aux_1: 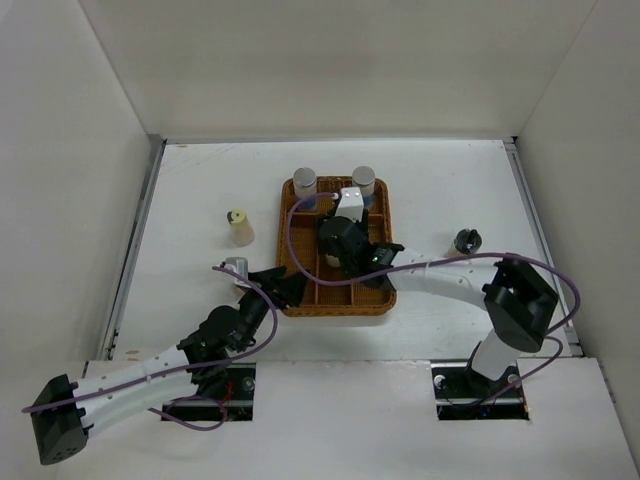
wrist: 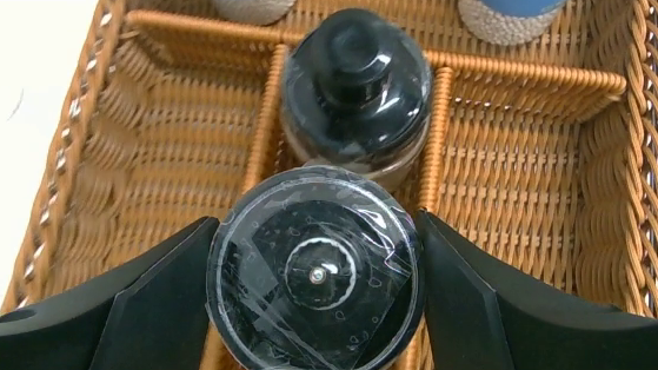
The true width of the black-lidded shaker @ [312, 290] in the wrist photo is 62 millimeters.
